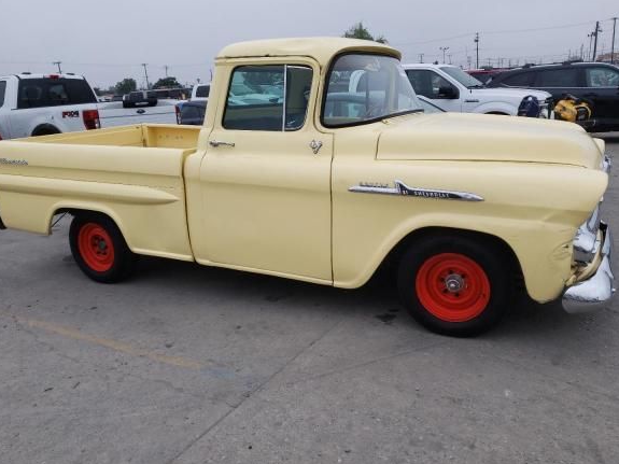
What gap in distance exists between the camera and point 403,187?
355cm

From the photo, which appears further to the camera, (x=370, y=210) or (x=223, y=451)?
(x=370, y=210)

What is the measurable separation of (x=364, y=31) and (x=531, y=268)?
187ft

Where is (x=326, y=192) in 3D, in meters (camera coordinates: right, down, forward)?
(0.12, -0.27, 3.81)

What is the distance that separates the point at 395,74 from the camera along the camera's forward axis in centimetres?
460

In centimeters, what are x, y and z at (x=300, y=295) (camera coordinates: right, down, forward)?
(-7, 51, 462)

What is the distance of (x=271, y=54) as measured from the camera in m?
4.05

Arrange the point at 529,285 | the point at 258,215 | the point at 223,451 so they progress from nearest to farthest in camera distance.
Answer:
the point at 223,451 < the point at 529,285 < the point at 258,215

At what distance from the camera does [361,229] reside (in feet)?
12.4

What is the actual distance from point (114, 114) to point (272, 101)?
7.04 meters

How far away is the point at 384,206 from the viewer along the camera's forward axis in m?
3.66

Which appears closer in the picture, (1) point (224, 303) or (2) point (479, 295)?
(2) point (479, 295)

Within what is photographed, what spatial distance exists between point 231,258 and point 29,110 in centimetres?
737

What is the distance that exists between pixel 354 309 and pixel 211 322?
42.2 inches

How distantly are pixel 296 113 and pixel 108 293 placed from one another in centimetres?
235

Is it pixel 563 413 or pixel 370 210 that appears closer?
pixel 563 413

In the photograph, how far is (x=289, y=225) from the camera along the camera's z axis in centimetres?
399

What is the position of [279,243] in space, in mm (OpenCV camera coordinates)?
(-214, 84, 4059)

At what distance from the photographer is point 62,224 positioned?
292 inches

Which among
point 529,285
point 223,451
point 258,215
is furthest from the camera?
point 258,215

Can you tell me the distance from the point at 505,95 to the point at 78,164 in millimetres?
8255

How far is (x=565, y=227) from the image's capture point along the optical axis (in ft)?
10.5

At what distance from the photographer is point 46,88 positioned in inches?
404
